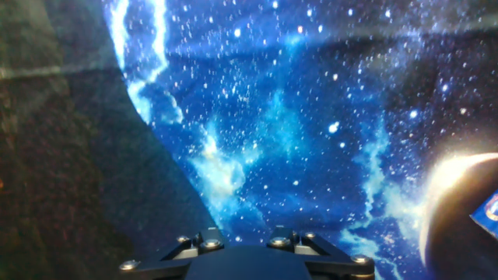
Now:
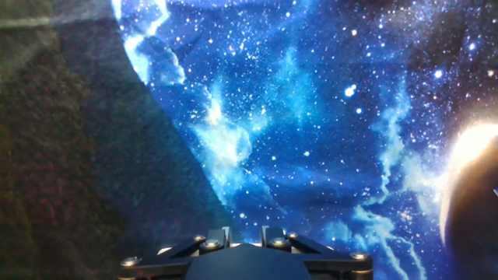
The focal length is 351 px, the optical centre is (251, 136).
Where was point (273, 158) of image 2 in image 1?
[265, 187]
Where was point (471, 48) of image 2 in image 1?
[444, 89]
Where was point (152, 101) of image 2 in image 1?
[154, 138]
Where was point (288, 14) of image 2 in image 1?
[275, 62]
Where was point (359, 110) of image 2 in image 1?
[342, 144]
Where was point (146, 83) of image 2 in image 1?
[148, 122]
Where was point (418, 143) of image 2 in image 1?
[397, 175]
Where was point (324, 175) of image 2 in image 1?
[312, 202]
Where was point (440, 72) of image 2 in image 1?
[415, 112]
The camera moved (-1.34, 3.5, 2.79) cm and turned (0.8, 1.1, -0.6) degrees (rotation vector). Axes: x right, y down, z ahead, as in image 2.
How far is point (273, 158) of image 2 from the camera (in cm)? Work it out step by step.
In image 1: (265, 187)
Lens distortion: small
Without the rotation = (265, 187) rotated by (-0.8, -1.1, 0.6) degrees = (258, 192)
Disparity in y = 192 - 158 = 34 px
Pixels from centre = 192 - 136 = 56 px
Depth = (focal length * move down - pixels from centre * move ahead) / disparity = (351 * 3.5 - 56 * 2.79) / 34 = (1228.5 - 156.24) / 34 = 1072.26 / 34 = 31.5 cm
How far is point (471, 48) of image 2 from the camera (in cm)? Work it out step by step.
In image 1: (444, 89)
Lens distortion: small
Without the rotation = (444, 89) rotated by (-0.8, -1.1, 0.6) degrees = (435, 96)
Disparity in y = 96 - 48 = 48 px
Pixels from centre = 96 - 136 = -40 px
Depth = (focal length * move down - pixels from centre * move ahead) / disparity = (351 * 3.5 - (-40) * 2.79) / 48 = (1228.5 - (-111.6)) / 48 = 1340.1 / 48 = 27.9 cm
